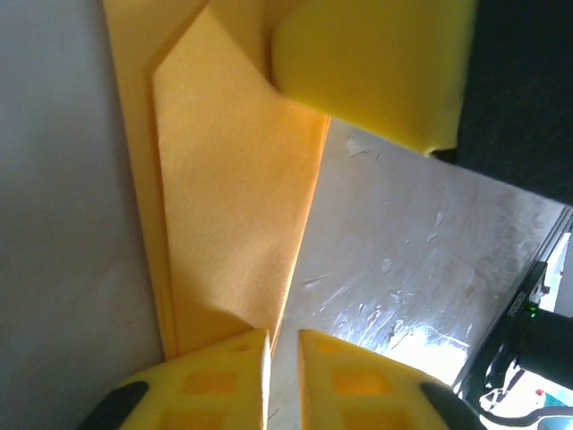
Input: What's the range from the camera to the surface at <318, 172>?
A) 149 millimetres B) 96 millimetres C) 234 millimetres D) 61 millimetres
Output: B)
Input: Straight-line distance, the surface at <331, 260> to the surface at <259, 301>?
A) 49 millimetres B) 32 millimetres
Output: B)
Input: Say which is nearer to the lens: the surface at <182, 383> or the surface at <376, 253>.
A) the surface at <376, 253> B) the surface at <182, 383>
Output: B)
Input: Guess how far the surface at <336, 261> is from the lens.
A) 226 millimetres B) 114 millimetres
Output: B)
